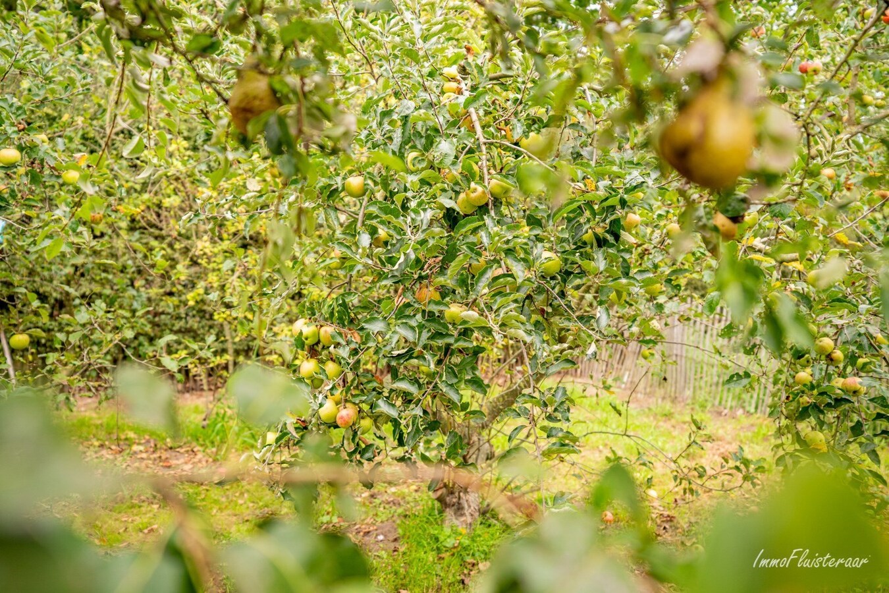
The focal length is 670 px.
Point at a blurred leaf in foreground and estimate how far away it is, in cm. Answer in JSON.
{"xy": [267, 395], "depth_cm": 42.7}
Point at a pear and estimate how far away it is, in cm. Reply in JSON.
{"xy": [710, 138], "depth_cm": 48.6}
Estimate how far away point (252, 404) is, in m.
0.424
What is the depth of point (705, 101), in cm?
48.3
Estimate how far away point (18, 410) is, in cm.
35.1
